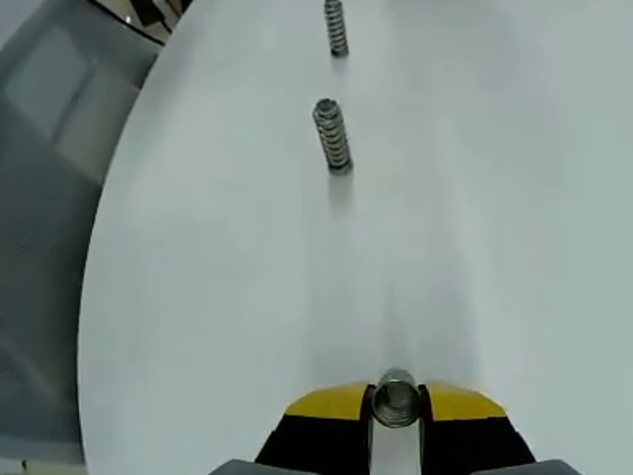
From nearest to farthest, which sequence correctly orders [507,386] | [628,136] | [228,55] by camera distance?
[507,386], [628,136], [228,55]

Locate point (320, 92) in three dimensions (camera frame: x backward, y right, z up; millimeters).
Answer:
(-257, 0, 115)

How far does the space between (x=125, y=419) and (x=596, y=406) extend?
11.94 inches

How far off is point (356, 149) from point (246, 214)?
86 mm

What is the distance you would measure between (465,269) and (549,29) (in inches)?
11.63

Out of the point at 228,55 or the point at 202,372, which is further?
the point at 228,55

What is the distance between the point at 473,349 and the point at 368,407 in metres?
0.096

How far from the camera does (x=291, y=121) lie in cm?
25.0

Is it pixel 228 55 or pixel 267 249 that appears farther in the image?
pixel 228 55

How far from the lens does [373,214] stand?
0.676 feet

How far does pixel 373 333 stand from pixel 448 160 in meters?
0.122

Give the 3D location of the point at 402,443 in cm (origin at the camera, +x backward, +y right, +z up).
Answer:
(-15.3, 4.0, -10.9)

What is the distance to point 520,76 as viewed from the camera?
0.753 ft

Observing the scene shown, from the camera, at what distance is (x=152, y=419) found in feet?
0.608

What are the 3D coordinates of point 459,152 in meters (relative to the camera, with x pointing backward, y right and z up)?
(-0.211, 0.094, 0.058)

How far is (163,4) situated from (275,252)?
1319 mm

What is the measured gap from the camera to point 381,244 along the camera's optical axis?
0.197 m

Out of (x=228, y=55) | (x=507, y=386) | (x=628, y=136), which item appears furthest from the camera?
(x=228, y=55)

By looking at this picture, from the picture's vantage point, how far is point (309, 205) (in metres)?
0.218

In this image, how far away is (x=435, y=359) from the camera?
0.166 m

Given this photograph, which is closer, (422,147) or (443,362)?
(443,362)

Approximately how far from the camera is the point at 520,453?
0.058 meters

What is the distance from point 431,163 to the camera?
0.694ft
